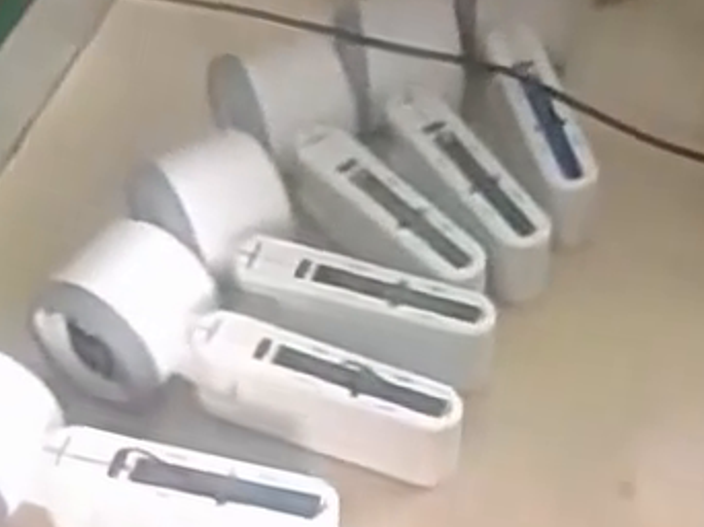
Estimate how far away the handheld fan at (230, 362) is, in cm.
51.2
